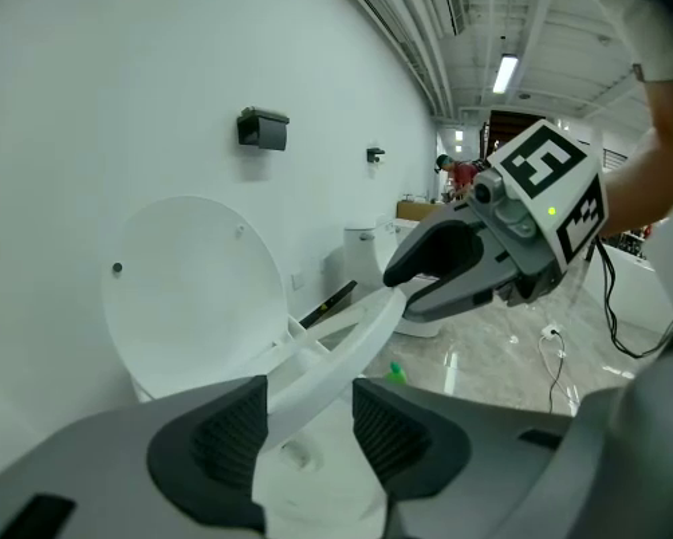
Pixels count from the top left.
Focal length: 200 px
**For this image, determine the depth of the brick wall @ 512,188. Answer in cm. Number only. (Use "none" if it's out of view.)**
none

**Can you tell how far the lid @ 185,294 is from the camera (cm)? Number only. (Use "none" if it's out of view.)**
32

